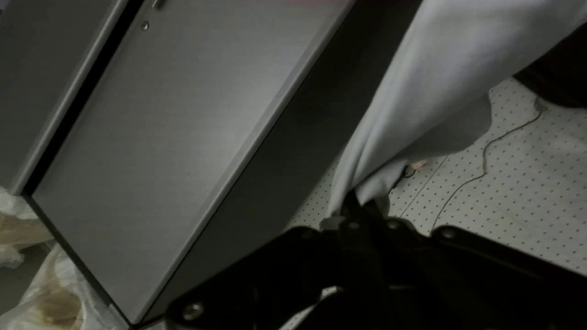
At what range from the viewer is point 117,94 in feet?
2.58

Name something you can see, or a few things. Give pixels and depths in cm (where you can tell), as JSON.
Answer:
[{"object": "grey cabinet", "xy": [183, 114], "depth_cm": 71.3}, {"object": "towel", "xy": [440, 78]}]

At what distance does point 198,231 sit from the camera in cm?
68.6

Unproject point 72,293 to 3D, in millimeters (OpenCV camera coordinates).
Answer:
(-509, 289, 770)

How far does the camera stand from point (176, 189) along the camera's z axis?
2.312ft

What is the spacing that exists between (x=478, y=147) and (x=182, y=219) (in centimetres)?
86.2

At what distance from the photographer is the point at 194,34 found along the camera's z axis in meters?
0.72

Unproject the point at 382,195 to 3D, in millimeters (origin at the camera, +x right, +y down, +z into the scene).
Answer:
(41, 14, 159)

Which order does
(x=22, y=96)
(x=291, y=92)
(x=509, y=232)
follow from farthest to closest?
1. (x=509, y=232)
2. (x=22, y=96)
3. (x=291, y=92)

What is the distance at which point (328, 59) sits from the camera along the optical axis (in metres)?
0.67

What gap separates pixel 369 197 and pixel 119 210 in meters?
0.75

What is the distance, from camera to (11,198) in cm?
85.8

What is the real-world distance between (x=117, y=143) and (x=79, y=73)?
0.18 meters

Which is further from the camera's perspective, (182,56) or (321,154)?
(321,154)

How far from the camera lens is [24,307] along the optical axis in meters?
0.72

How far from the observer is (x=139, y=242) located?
73.1 centimetres

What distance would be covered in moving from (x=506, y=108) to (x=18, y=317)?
1.32 meters

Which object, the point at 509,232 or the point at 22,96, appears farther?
the point at 509,232
